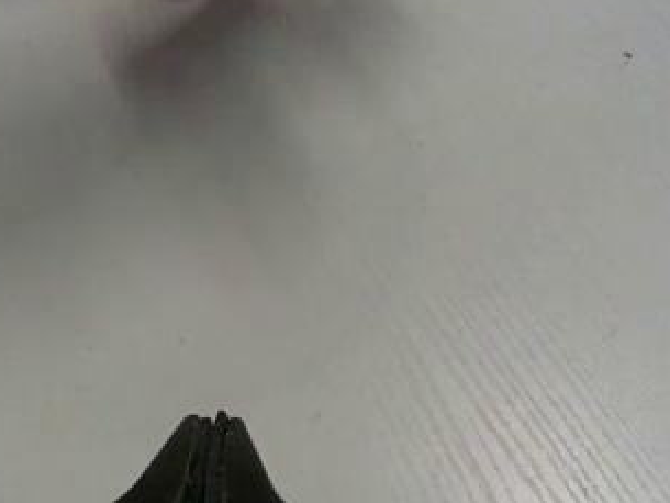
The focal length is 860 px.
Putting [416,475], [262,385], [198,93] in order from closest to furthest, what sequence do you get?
1. [416,475]
2. [262,385]
3. [198,93]

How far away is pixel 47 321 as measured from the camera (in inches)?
15.26

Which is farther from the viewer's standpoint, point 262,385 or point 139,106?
point 139,106

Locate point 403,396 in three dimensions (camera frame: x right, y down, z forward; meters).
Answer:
(0.026, 0.057, 0.336)

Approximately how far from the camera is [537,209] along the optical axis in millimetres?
362

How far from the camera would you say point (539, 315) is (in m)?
0.340

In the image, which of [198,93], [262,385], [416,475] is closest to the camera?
[416,475]

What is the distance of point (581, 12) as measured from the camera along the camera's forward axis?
1.323 feet

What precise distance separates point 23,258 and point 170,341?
9.6 cm

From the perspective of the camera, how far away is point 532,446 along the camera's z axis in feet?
1.038

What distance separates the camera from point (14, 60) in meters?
0.472

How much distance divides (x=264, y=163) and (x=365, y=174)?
49mm

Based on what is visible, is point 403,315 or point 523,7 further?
point 523,7

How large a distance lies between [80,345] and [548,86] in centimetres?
23.4

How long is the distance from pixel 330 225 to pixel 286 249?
2.2 cm

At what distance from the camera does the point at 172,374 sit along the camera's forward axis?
36.1cm

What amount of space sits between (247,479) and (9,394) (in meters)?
0.298

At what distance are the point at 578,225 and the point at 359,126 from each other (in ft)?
0.353

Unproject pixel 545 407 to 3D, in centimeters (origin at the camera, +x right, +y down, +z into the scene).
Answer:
(7.8, 5.8, 32.3)

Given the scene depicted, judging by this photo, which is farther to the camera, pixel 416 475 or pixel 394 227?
pixel 394 227

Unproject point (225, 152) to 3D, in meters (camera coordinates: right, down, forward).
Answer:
(-0.052, -0.046, 0.410)

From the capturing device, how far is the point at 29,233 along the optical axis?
1.357ft

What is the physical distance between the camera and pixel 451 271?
35.7 centimetres
